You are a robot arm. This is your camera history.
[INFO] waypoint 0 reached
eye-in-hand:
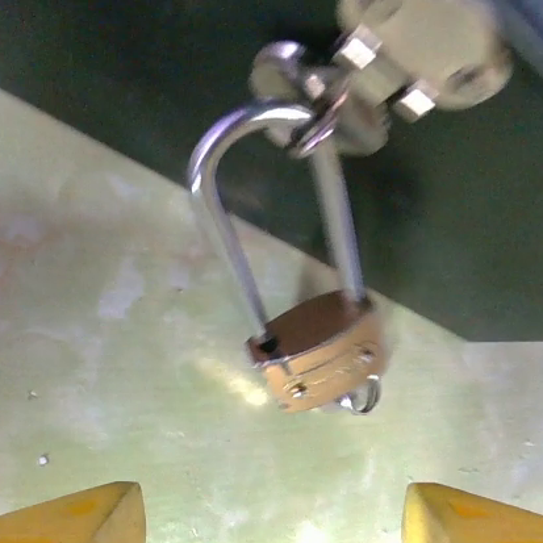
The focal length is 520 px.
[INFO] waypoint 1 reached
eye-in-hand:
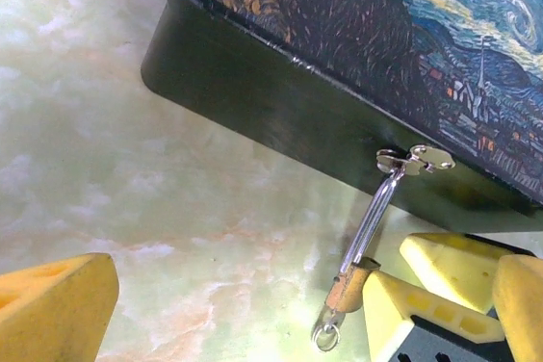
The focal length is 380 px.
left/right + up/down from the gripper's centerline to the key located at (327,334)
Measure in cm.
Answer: right: 1.3 cm; down: 12.0 cm
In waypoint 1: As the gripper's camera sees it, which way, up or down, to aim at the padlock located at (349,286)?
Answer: down
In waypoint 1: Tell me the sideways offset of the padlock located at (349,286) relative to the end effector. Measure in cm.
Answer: right: 2.3 cm
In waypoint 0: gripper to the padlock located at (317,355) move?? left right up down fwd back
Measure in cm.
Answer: right: 0.9 cm; up: 1.2 cm; forward: 2.2 cm
